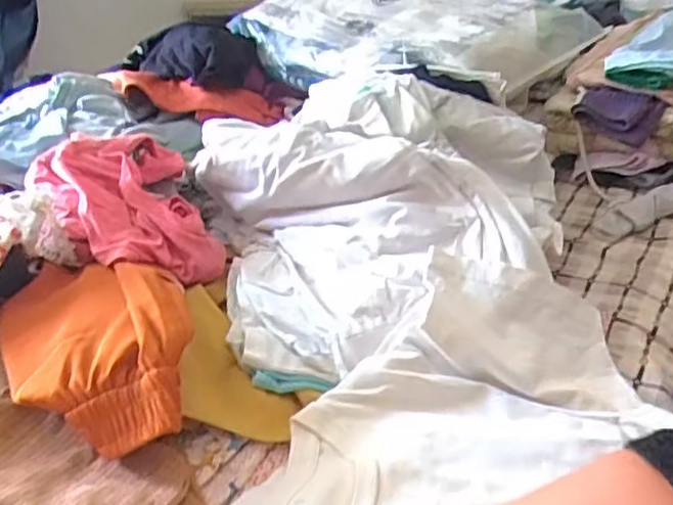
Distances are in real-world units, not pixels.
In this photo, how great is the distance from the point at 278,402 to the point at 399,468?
12.8cm

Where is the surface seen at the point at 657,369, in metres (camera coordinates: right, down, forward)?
(0.299, 0.109, 0.591)

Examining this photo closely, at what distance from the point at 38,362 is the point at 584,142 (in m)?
0.805

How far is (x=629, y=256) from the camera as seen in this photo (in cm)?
78.0

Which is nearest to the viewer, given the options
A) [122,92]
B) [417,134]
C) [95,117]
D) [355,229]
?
[355,229]

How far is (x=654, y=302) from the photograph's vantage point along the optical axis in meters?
0.686

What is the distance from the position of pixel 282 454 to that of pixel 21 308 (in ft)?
0.869

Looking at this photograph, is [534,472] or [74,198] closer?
[534,472]

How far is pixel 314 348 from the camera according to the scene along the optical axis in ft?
1.907

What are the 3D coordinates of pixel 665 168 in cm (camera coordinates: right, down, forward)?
(48.8, -12.5, 94.2)

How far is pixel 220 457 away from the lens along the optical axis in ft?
1.646

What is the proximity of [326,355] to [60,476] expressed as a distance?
236mm

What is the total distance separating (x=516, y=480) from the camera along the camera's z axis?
47.0 cm

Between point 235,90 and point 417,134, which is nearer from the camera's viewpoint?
point 417,134

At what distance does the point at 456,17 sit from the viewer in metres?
1.033

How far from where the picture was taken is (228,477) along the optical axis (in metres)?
0.496

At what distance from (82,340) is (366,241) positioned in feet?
0.913

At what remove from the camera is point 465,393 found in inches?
21.18

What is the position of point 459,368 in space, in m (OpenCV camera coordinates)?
(0.106, 0.100, 0.548)

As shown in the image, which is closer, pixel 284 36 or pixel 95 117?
pixel 95 117

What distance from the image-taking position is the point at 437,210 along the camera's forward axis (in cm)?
63.8

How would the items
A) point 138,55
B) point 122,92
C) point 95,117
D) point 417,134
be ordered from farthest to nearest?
point 138,55
point 122,92
point 95,117
point 417,134

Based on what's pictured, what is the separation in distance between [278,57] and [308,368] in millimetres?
699
